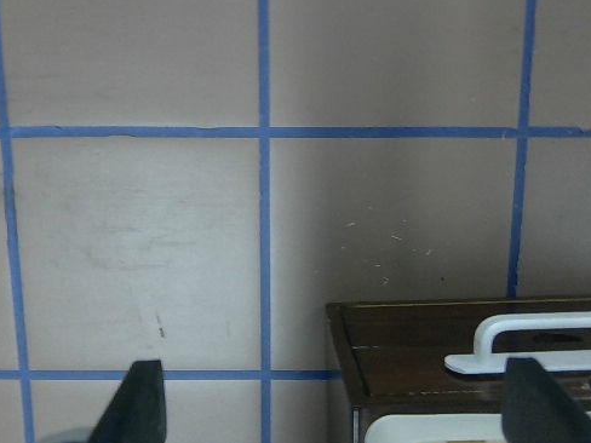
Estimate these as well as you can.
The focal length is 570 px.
The estimated depth of the surface at (573, 352) from the camera is 40 centimeters.
The surface at (244, 67) has a depth from the camera of 52 centimeters.
Taking depth into account, the surface at (573, 352) and the surface at (535, 174) are 19 centimeters apart.
The surface at (307, 403) appears at a camera distance of 56 centimeters.
